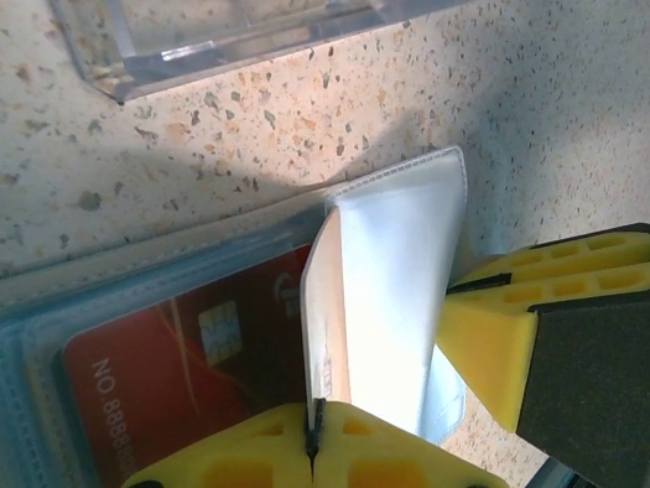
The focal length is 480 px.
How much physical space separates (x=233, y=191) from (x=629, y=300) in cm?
9.2

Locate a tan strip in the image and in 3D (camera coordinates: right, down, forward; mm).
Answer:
[332,310], at (2, 15, 112)

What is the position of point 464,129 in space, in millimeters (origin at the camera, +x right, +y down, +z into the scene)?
(47, -38, 165)

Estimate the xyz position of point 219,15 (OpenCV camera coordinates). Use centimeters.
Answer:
(-2.0, -4.4, 9.2)

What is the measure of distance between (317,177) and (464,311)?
61 millimetres

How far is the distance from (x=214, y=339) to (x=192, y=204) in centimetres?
2.7

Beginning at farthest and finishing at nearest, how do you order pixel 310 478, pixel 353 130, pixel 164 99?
pixel 353 130, pixel 164 99, pixel 310 478

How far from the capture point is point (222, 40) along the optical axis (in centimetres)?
9.3

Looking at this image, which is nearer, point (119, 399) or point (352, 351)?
point (119, 399)

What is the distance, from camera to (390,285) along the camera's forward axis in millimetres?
140

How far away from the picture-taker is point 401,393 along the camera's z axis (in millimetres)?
151

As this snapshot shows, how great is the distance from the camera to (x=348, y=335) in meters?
0.128

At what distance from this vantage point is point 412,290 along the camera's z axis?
14.8cm

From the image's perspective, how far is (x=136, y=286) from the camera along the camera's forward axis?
0.257ft

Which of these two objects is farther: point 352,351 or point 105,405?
point 352,351

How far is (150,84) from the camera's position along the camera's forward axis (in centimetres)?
8.4

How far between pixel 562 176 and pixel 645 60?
5.67 inches

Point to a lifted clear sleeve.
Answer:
[400, 281]

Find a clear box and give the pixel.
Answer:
(221, 34)

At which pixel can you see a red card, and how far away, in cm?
(170, 367), 8.1 cm

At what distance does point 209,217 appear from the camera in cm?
9.8
